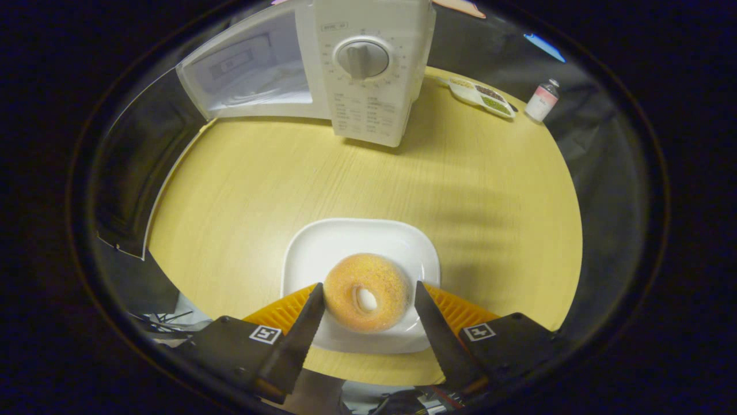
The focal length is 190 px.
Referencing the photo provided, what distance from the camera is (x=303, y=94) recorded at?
0.202 m

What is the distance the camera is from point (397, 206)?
0.601 ft

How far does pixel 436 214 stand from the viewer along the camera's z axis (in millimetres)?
178

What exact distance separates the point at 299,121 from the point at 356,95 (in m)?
0.148

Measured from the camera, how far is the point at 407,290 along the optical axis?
0.137 m

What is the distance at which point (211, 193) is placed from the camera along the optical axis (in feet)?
0.638

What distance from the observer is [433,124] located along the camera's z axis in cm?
23.4

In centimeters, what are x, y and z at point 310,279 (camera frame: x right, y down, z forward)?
(-5.4, 7.1, 15.2)

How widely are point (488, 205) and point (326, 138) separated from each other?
0.225m

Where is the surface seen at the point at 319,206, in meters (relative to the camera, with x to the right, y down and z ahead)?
(-0.051, -0.006, 0.185)

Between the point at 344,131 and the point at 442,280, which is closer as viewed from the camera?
the point at 442,280

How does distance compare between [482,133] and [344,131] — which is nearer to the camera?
[344,131]

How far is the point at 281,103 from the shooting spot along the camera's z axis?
19.8cm

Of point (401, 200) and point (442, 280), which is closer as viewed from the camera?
point (442, 280)

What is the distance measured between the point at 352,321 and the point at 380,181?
0.156m

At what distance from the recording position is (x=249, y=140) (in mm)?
231

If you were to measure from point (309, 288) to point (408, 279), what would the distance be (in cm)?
8.3
